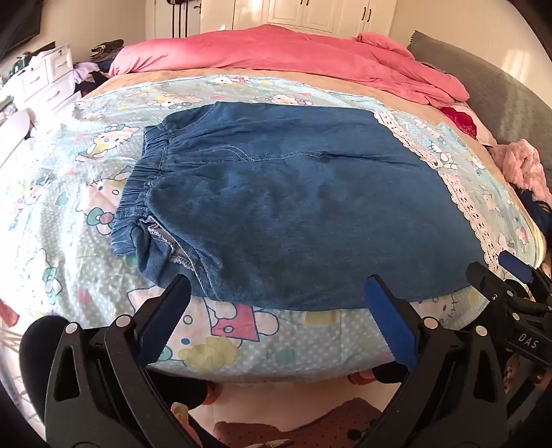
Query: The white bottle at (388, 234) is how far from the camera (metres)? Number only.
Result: not visible
